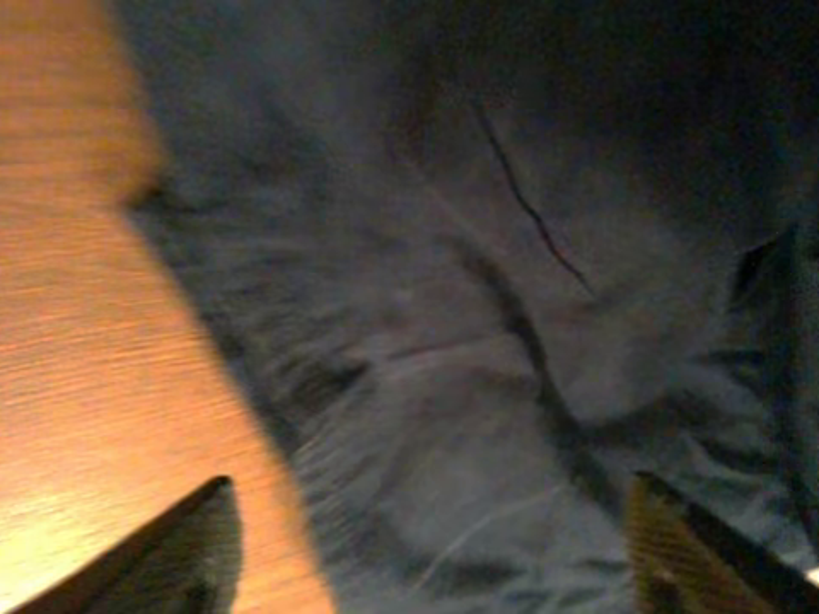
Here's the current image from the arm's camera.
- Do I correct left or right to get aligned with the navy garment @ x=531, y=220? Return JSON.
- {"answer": "right"}
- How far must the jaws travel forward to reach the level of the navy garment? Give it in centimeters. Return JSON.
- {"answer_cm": 11.1}
